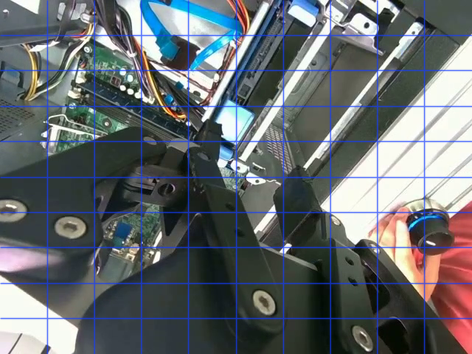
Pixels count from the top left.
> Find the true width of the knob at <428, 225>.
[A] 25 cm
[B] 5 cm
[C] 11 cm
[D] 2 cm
B
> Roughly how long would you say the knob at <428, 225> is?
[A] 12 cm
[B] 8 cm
B
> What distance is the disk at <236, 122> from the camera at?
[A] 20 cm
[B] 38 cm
A
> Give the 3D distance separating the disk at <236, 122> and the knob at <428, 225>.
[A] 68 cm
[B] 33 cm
B
